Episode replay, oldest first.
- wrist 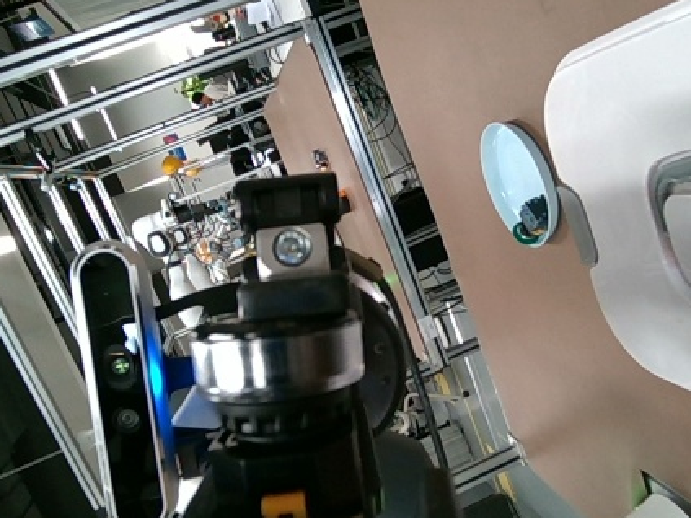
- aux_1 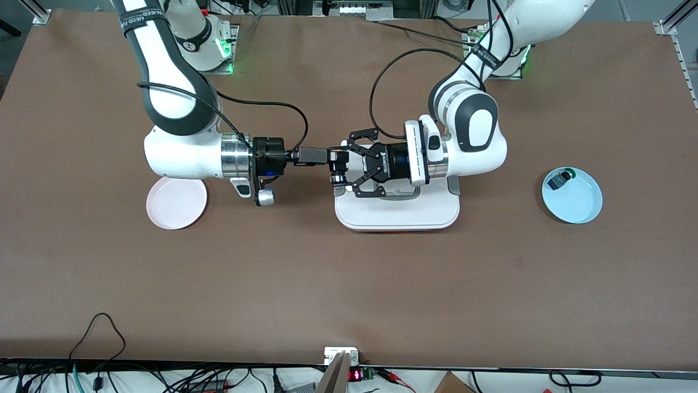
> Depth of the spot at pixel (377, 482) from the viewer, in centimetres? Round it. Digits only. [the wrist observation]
15
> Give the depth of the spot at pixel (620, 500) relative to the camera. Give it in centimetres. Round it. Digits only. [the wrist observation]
100
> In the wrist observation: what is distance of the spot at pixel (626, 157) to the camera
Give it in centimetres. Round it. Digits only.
38
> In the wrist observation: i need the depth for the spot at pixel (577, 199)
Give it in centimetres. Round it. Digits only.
46
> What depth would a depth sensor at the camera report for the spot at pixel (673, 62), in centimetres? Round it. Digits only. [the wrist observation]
31
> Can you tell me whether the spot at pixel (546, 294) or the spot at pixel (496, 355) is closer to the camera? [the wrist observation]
spot at pixel (546, 294)
